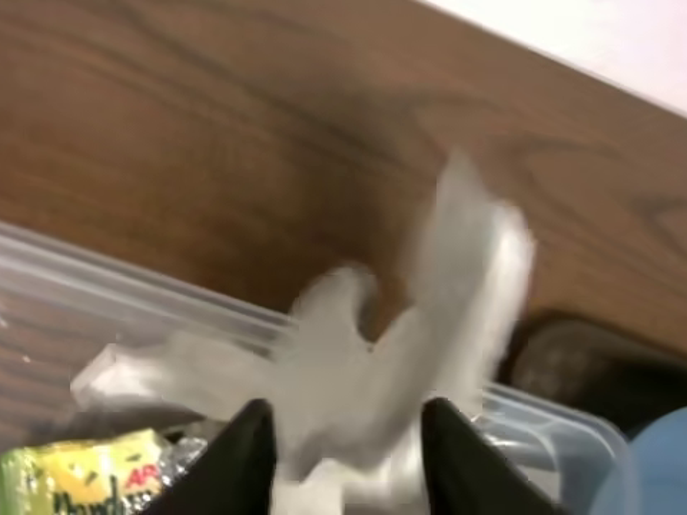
Q1. Relative to the camera, is pixel [262, 160] farther off than pixel [614, 27]? Reply YES or NO.
A1. NO

Q2. Pixel [614, 27] and pixel [384, 90]: distance? Use cm. Digits only.
A2. 17

Q3. Depth reading at pixel [432, 40]? Use cm. Digits only.
A3. 33

Q4. Distance of pixel [384, 90] from the lens? Use cm. Digits only.
A4. 31

Q5. Which one is more in the foreground, pixel [182, 298] or pixel [182, 39]?
A5. pixel [182, 298]

Q6. Estimate the distance that separates pixel [182, 39] and pixel [182, 298]. Use cm. Digits only.
A6. 16

Q7. Compute the depth of pixel [493, 168] in camera coordinates. Use cm. Digits only.
A7. 31

